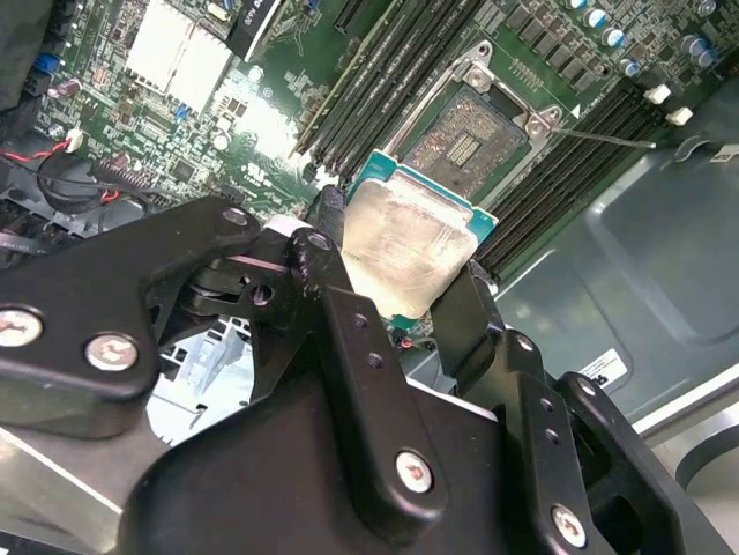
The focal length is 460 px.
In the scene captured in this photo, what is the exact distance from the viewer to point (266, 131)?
0.887ft

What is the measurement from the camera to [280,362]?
0.319ft

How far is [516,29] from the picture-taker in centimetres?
23.7

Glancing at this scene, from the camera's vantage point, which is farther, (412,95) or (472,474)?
(412,95)

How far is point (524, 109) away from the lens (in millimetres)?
258

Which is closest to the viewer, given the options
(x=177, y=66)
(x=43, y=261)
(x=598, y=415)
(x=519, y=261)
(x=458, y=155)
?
(x=43, y=261)

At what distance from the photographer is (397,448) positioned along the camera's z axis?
2.51 inches

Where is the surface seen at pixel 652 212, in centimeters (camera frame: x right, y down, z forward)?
(16.0, -3.5, 25.4)

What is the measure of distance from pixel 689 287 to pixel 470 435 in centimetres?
18.5

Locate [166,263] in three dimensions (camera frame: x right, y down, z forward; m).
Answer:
(-0.035, -0.002, 0.080)

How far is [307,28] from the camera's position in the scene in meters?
0.24

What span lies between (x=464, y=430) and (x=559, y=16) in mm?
234

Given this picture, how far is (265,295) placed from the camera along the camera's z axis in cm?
10.8

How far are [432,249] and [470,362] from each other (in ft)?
0.12

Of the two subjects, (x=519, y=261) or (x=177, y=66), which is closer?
(x=177, y=66)

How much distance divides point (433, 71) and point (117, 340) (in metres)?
0.23

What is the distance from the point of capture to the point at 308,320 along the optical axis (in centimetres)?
9.1
